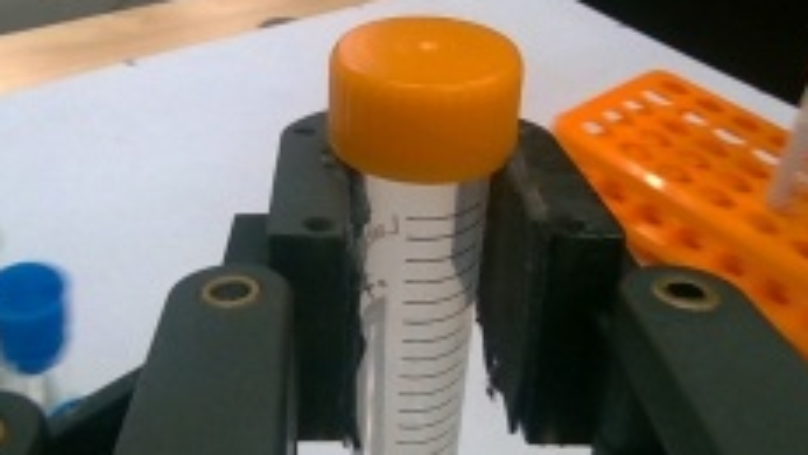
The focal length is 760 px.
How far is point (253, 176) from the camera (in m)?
0.403
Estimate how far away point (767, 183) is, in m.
0.377
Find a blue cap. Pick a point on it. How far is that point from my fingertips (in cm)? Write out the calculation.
Where the fingertips would meet: pixel (399, 177), depth ≈ 11.2 cm
Blue cap: pixel (26, 285), depth ≈ 15.2 cm
Forward = object depth − fingertip depth = 15.2 − 11.2 = 4.0 cm
Right of the fingertips ≈ -7.1 cm
Down from the fingertips ≈ 2.2 cm
Total distance = √(forward² + right² + down²) = √(4.0² + (-7.1)² + 2.2²) = 8.4 cm
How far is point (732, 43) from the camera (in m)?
1.149
